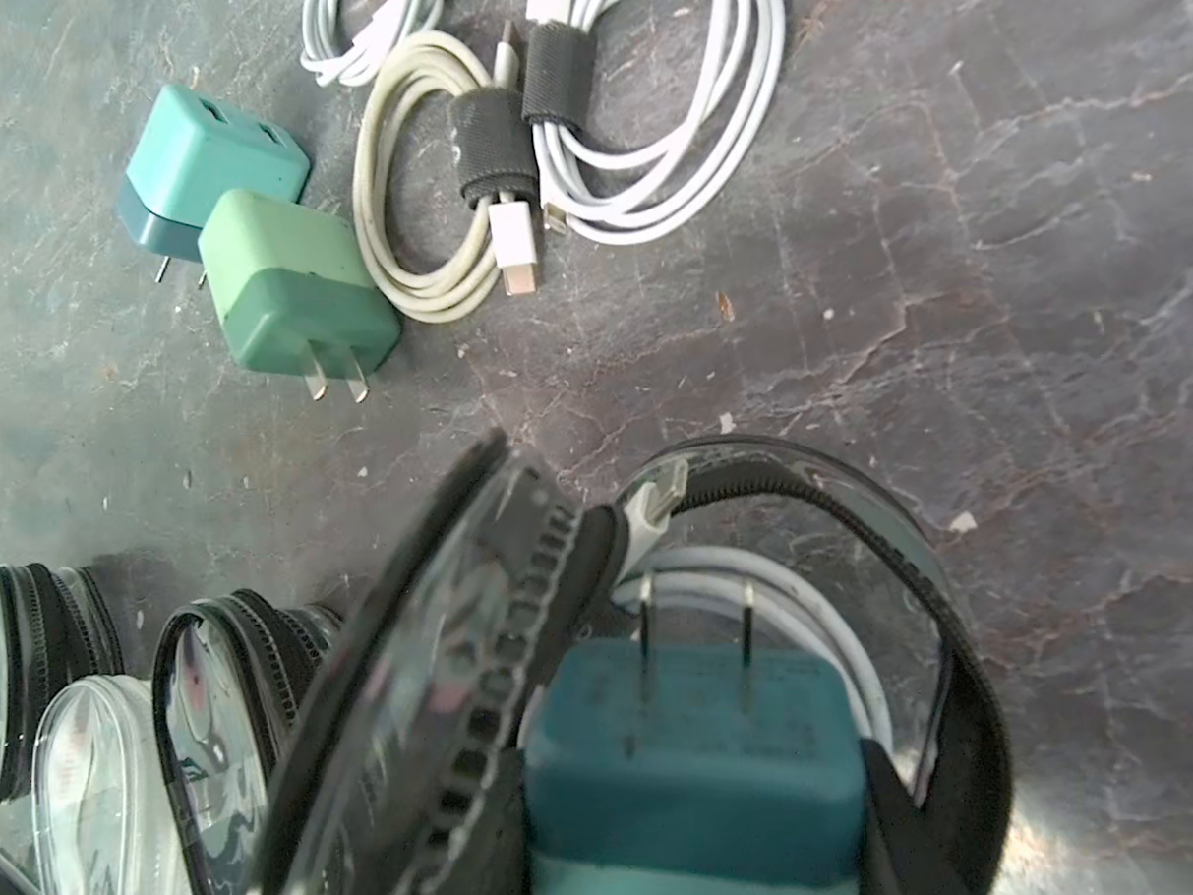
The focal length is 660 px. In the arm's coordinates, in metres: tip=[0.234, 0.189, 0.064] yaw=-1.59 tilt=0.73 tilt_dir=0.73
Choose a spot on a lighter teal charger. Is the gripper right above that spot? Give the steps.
Lighter teal charger: at (210, 152)
Going straight down, the gripper lands at: (677, 804)
Error right in the image ≈ -0.180 m
Error up in the image ≈ 0.134 m
Image right, in the arm's axes = (cos(yaw), sin(yaw)) = (cos(-1.59), sin(-1.59)) = (-0.019, -1.000)
Image up, in the arm's axes = (-sin(yaw), cos(yaw)) = (1.000, -0.019)
Move = error right * image right + error up * image up = -0.180 * (-0.019, -1.000) + 0.134 * (1.000, -0.019) = (0.137, 0.177) m
New position = tip + move = (0.234, 0.189) + (0.137, 0.177) = (0.371, 0.366) m
Distance to move = sqrt(0.137^2 + 0.177^2) = 0.224 m
Lined up (within 0.02 m)? 0.224 >= 0.02, so no
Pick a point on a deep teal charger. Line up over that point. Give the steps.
Deep teal charger: at (694, 777)
Going straight down, the gripper lands at: (677, 804)
Error right in the image ≈ 0.012 m
Error up in the image ≈ 0.012 m
Image right, in the arm's axes = (cos(yaw), sin(yaw)) = (cos(-1.59), sin(-1.59)) = (-0.019, -1.000)
Image up, in the arm's axes = (-sin(yaw), cos(yaw)) = (1.000, -0.019)
Move = error right * image right + error up * image up = 0.012 * (-0.019, -1.000) + 0.012 * (1.000, -0.019) = (0.012, -0.012) m
New position = tip + move = (0.234, 0.189) + (0.012, -0.012) = (0.246, 0.177) m
Distance to move = sqrt(0.012^2 + (-0.012)^2) = 0.017 m
Lined up before moving (within 0.02 m)? 0.017 < 0.02, so yes
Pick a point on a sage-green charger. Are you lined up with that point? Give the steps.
Sage-green charger: at (290, 296)
Going straight down, the gripper lands at: (677, 804)
Error right in the image ≈ -0.132 m
Error up in the image ≈ 0.086 m
Image right, in the arm's axes = (cos(yaw), sin(yaw)) = (cos(-1.59), sin(-1.59)) = (-0.019, -1.000)
Image up, in the arm's axes = (-sin(yaw), cos(yaw)) = (1.000, -0.019)
Move = error right * image right + error up * image up = -0.132 * (-0.019, -1.000) + 0.086 * (1.000, -0.019) = (0.089, 0.130) m
New position = tip + move = (0.234, 0.189) + (0.089, 0.130) = (0.323, 0.319) m
Distance to move = sqrt(0.089^2 + 0.130^2) = 0.158 m
Lined up (within 0.02 m)? 0.158 >= 0.02, so no
